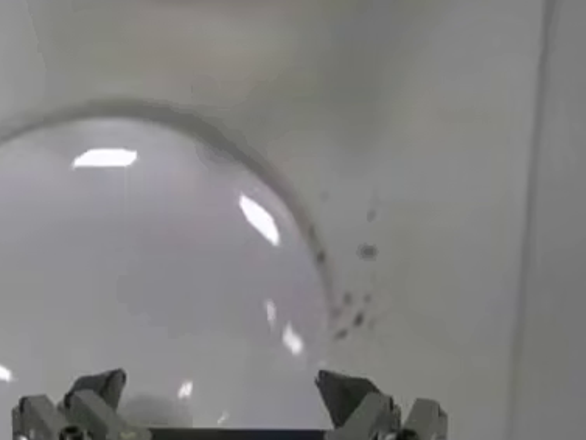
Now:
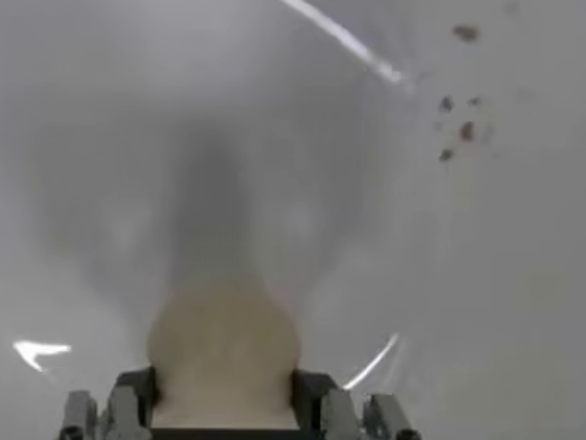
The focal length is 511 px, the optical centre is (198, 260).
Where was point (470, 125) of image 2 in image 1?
[361, 315]
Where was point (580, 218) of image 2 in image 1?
[430, 389]
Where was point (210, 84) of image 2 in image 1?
[184, 265]
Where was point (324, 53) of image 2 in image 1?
[265, 256]
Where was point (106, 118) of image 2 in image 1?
[108, 279]
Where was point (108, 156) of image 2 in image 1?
[104, 305]
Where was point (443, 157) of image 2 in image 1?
[340, 335]
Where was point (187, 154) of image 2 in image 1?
[160, 311]
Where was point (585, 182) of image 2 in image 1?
[436, 364]
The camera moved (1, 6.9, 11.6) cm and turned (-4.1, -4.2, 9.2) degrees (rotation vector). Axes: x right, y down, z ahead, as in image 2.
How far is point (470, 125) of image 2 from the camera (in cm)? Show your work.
Same point in image 1: (361, 315)
Lens distortion: small
With the camera's turn undone = (361, 315) rotated by (4.1, 4.2, -9.2) degrees = (407, 249)
Disparity in y = 249 - 125 = 124 px
Pixels from centre = 249 - 260 = -11 px
Depth = (focal length * move down - pixels from centre * move ahead) / disparity = (511 * 6.9 - (-11) * 11.6) / 124 = (3525.9 - (-127.6)) / 124 = 3653.5 / 124 = 29.5 cm
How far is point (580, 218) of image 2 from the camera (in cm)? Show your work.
Same point in image 1: (430, 389)
Lens distortion: small
With the camera's turn undone = (430, 389) rotated by (4.1, 4.2, -9.2) degrees = (489, 313)
Disparity in y = 313 - 218 = 95 px
Pixels from centre = 313 - 260 = 53 px
Depth = (focal length * move down - pixels from centre * move ahead) / disparity = (511 * 6.9 - 53 * 11.6) / 95 = (3525.9 - 614.8) / 95 = 2911.1 / 95 = 30.6 cm
